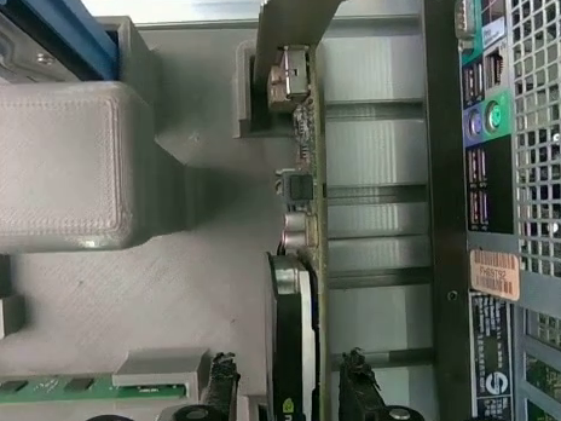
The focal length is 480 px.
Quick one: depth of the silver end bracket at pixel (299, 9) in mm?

Approximately 112 mm

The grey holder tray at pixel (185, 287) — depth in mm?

Approximately 218 mm

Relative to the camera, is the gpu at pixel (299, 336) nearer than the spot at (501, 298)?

Yes

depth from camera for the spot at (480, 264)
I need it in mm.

Approximately 201 mm

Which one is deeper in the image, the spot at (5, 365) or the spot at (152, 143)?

The spot at (5, 365)

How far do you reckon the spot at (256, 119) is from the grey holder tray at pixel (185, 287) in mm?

Approximately 83 mm

